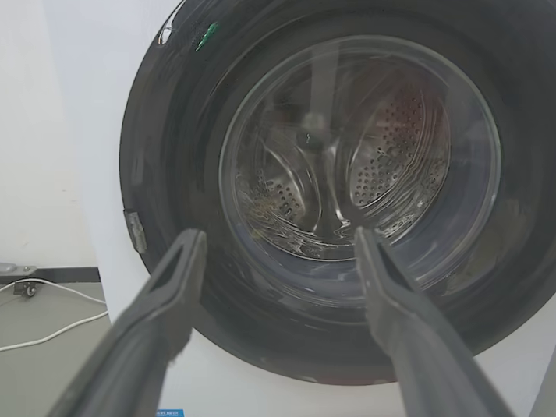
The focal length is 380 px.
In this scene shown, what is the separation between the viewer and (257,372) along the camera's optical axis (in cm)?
53.3

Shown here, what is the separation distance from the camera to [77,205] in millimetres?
1076

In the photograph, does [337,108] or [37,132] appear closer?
[337,108]

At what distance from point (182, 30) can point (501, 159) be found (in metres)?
0.343

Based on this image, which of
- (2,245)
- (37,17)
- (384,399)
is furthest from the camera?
(2,245)

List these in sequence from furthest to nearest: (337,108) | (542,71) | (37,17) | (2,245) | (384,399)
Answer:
(2,245) → (37,17) → (384,399) → (337,108) → (542,71)

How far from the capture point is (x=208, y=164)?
41.8cm

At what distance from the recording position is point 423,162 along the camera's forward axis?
0.464 metres

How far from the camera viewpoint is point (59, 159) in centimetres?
102.5

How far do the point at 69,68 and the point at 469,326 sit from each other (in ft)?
1.711

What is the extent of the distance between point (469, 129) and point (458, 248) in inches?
5.48

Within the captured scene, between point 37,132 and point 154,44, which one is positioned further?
point 37,132

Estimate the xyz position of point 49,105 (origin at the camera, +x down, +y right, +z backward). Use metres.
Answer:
(-0.260, -0.577, -0.970)

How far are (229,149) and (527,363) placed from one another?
52.5cm

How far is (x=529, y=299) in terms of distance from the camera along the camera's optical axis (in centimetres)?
42.1

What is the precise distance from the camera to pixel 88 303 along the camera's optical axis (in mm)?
1077

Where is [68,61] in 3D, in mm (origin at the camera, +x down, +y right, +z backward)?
(-148, -210, -384)

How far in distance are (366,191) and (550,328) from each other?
33.1 centimetres

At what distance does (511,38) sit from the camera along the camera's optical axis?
1.095ft

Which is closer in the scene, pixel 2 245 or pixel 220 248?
pixel 220 248

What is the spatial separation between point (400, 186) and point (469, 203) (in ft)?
0.273

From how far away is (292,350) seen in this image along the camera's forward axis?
47.4 cm

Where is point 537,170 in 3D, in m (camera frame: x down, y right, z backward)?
(-0.040, 0.268, -0.383)
